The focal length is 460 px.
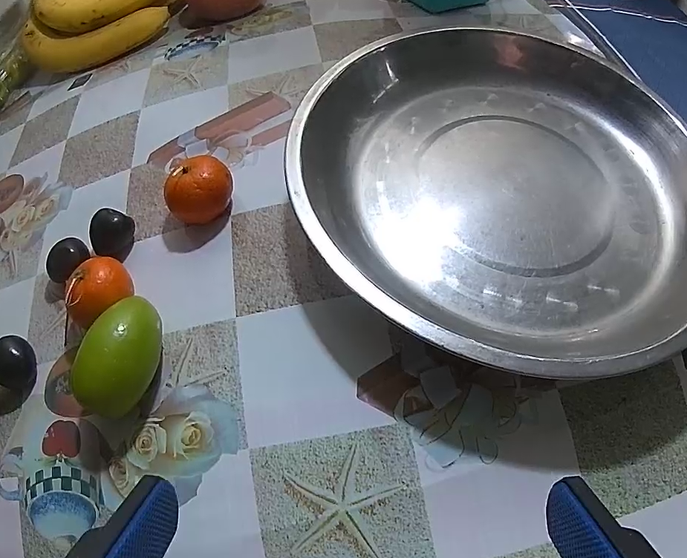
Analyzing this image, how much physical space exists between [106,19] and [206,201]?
0.275 meters

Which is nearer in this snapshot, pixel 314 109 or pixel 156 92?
pixel 314 109

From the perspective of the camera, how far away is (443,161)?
242 mm

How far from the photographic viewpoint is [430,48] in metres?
0.259

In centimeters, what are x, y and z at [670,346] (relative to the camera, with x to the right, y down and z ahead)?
(12.9, 2.1, 14.5)

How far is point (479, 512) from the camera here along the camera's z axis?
153 millimetres

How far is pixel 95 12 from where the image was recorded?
1.037 ft

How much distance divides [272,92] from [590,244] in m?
0.216

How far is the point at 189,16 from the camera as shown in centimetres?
37.4

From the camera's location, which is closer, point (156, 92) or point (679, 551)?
point (679, 551)

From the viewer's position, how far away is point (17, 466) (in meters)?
0.177

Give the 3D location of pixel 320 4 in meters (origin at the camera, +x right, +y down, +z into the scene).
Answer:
(-0.022, -0.245, 0.350)

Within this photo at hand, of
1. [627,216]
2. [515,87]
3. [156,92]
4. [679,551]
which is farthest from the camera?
[156,92]

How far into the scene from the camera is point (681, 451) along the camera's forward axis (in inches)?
5.96

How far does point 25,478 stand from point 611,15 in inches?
22.74

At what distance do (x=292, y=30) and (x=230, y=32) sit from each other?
56mm

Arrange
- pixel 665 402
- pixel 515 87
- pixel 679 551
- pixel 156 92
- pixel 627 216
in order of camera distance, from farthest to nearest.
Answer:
pixel 156 92 > pixel 515 87 > pixel 627 216 > pixel 665 402 > pixel 679 551

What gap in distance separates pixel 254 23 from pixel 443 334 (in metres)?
0.322

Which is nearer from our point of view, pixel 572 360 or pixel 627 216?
pixel 572 360

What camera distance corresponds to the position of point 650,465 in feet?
0.496

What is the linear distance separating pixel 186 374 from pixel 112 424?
0.148 feet

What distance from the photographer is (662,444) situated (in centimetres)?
15.5

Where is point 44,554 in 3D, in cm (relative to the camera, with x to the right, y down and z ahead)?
(-14.8, 12.5, 15.5)
